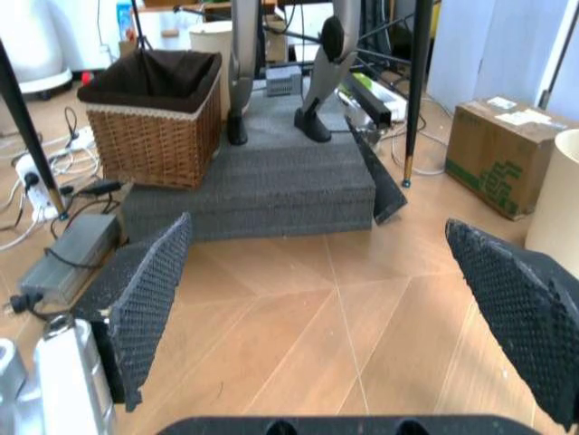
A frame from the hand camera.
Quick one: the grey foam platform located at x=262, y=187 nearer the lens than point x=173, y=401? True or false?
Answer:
false
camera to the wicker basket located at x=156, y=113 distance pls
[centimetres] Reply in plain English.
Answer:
The wicker basket located at x=156, y=113 appears at a camera distance of 79.5 centimetres.
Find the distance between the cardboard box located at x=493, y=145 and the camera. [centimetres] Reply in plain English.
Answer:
Measured from the camera, the cardboard box located at x=493, y=145 is 92.7 centimetres away.
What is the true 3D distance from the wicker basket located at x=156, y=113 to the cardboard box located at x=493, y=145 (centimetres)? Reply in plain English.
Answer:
The distance of the wicker basket located at x=156, y=113 from the cardboard box located at x=493, y=145 is about 103.4 centimetres.
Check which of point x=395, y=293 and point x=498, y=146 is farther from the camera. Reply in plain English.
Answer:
Of point x=395, y=293 and point x=498, y=146, the more remote from the camera is point x=498, y=146.
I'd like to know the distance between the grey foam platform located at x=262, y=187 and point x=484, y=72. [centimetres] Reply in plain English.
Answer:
The segment joining the grey foam platform located at x=262, y=187 and point x=484, y=72 has a length of 110.3 centimetres.
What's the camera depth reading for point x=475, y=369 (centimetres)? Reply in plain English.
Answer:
Point x=475, y=369 has a depth from the camera of 59.0 centimetres.
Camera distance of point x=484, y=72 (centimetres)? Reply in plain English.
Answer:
Point x=484, y=72 has a depth from the camera of 127.5 centimetres.
